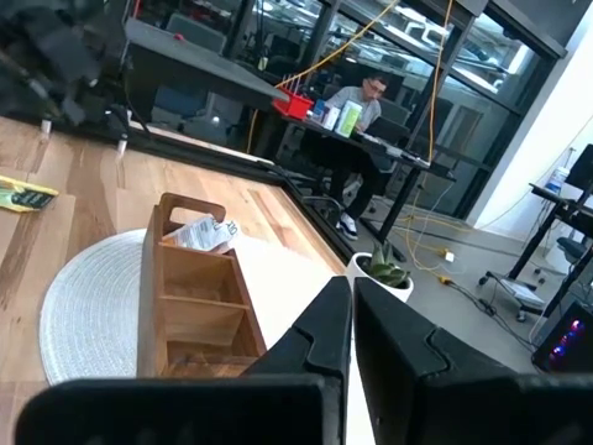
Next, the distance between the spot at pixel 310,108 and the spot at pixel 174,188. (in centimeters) Roughly 226.7 cm.
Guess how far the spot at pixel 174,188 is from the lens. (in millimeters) Its depth is about 623 mm.
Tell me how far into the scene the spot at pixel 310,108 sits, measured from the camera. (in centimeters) 274.8 cm.
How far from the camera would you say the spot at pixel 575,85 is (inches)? About 174.9 in.
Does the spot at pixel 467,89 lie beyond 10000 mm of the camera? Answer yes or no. No
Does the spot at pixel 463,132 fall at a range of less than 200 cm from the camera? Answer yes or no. No
